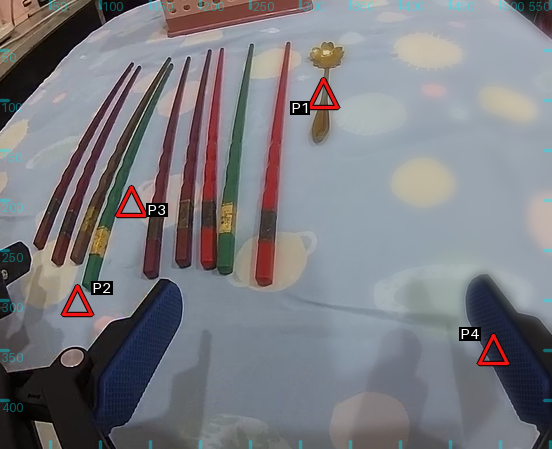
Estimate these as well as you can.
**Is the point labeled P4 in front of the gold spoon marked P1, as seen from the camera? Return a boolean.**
true

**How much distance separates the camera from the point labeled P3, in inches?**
8.3 in

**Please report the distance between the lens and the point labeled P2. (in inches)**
6.9 in

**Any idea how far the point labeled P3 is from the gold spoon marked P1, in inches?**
6.0 in

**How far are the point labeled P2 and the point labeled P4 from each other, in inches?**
7.8 in

